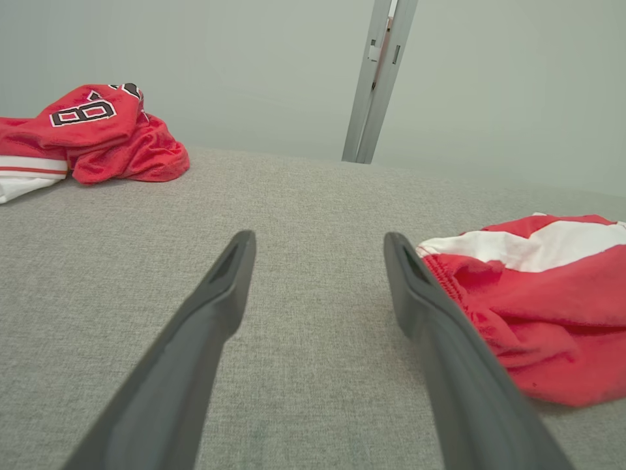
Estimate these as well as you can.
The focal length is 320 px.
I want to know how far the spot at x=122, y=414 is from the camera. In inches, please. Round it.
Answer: 2 inches
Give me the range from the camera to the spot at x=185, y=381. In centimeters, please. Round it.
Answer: 6 centimeters
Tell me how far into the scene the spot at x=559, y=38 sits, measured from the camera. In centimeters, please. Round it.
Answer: 62 centimeters
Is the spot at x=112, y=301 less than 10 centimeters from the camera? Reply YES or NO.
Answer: NO
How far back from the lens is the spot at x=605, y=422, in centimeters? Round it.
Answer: 19 centimeters
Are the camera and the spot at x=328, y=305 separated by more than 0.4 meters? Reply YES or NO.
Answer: NO
